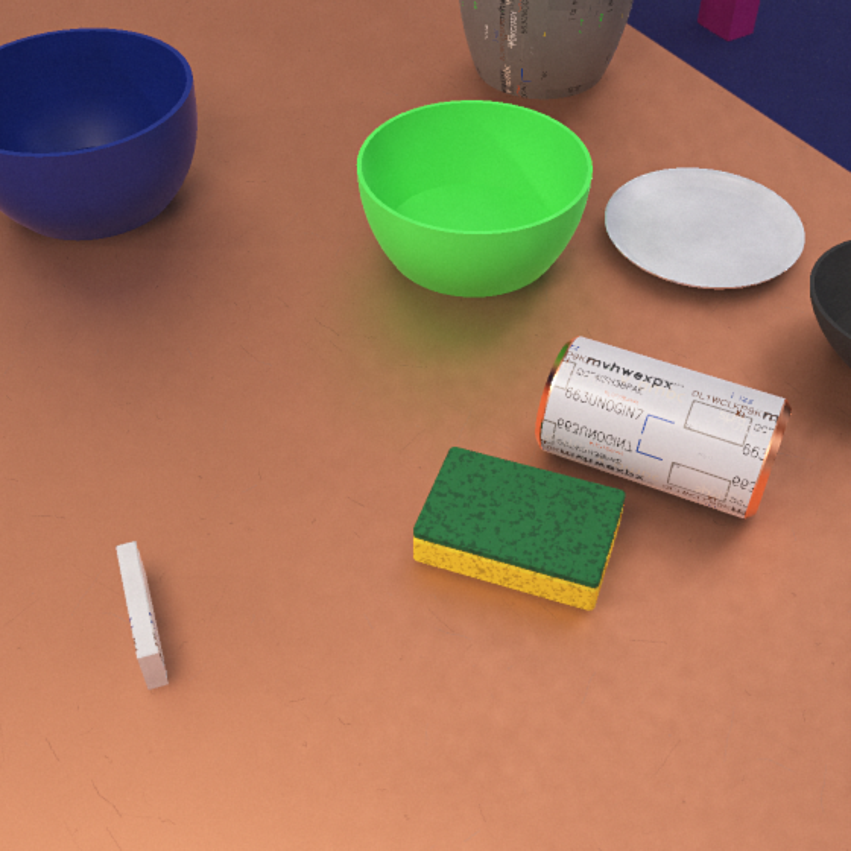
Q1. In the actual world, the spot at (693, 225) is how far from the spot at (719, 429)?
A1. Around 10.1 in

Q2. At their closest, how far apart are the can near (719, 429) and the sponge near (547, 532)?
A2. Around 0.5 in

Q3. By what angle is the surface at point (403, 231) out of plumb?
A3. Around 4 deg

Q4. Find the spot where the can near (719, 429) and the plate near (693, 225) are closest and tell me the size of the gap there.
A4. Around 4.6 in

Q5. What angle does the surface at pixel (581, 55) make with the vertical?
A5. Around 12 deg

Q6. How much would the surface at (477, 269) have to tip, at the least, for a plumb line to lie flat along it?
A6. Around 14 deg

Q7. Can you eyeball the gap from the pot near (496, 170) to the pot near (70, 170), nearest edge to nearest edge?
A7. Around 4.7 in

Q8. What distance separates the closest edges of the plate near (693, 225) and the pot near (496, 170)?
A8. Around 1.0 in

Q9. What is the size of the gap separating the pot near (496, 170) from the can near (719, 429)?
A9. Around 3.4 in

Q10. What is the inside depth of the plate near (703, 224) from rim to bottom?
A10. Around 0.3 in

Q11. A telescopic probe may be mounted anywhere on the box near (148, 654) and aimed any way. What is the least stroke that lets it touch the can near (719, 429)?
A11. Around 8.5 in

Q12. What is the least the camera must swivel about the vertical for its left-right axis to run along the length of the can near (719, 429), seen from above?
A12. Around 25 deg

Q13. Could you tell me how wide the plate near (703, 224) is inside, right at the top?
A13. Around 5.2 in

